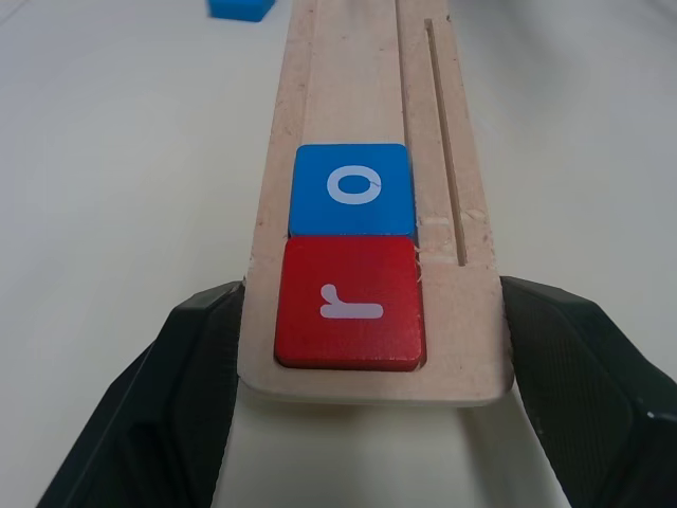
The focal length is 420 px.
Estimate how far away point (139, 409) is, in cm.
6.2
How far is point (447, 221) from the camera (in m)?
0.11
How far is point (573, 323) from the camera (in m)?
0.07
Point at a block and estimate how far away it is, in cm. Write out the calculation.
Position in the image: (349, 309)
Opposite edges: (279, 304), (420, 304)
Size in pixels = 420 - 279 = 141 px
Actual size ≈ 3.0 cm
Depth = focal length · actual size / size in pixels = 420 · 3.0 / 141 = 8.9 cm
